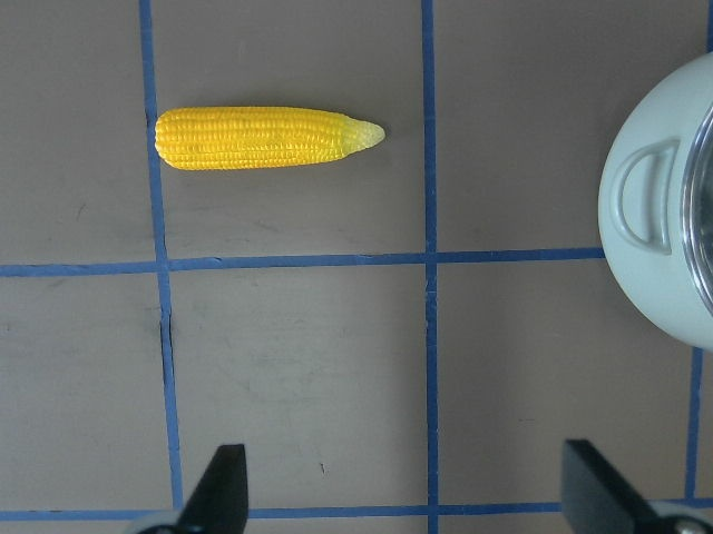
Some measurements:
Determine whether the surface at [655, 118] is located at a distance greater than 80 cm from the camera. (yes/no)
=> No.
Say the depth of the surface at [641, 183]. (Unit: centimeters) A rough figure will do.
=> Close to 35 cm.
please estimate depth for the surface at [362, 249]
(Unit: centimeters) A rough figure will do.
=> The surface at [362, 249] sits about 46 cm away.
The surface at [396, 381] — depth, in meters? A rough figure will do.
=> 0.47 m from the camera.
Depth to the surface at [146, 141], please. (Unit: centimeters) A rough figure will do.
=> Looks like 45 cm.
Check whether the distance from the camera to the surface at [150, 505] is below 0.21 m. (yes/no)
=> No.
